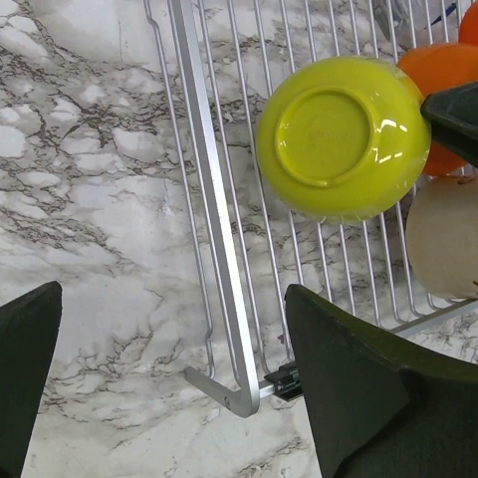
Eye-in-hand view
What depth does the camera see the round lime-yellow bowl @ (x=345, y=133) at in cm?
Answer: 22 centimeters
What's the actual width across the round lime-yellow bowl @ (x=345, y=133) in cm?
Answer: 11 centimeters
